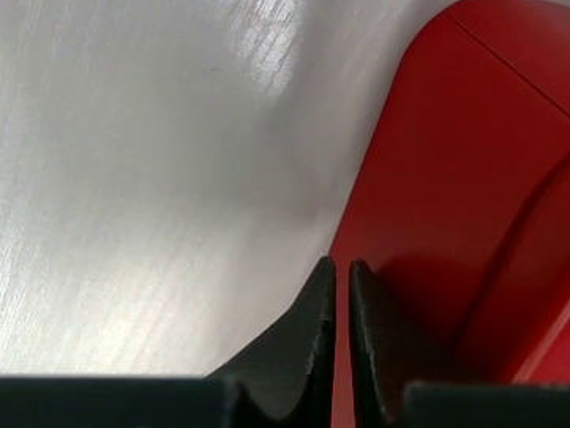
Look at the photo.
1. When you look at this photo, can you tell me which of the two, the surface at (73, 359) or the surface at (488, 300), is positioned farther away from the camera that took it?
The surface at (73, 359)
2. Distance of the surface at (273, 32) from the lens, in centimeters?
12.3 cm
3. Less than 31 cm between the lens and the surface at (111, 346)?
Yes
